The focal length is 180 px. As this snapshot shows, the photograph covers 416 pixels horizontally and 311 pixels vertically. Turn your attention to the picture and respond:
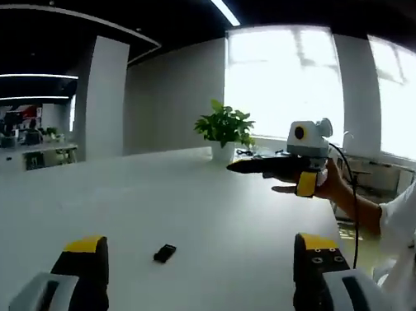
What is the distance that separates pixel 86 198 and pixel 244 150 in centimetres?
135.6

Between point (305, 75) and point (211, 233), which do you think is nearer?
point (211, 233)

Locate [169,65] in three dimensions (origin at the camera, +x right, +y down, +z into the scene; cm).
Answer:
(-69.6, -170.3, 292.4)

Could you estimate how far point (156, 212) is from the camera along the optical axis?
366mm

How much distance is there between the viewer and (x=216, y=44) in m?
2.437

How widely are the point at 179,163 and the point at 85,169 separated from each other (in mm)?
492

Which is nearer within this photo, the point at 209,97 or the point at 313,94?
the point at 313,94

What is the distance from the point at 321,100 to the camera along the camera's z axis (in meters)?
1.857

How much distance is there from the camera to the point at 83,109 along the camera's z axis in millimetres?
2339

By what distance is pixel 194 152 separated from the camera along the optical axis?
53.44 inches

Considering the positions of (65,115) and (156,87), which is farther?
(65,115)

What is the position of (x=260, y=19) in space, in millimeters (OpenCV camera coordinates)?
(831, -2049, 1956)

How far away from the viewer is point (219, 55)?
2444mm

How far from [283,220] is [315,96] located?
218.7 cm

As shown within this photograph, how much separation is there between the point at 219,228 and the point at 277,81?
235.2 cm

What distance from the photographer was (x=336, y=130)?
1805mm

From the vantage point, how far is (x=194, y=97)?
274.4cm

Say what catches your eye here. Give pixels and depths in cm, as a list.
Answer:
- white table (90, 197): 39.0 cm
- white pillar (108, 94): 257.8 cm
- potted plant (224, 128): 99.1 cm
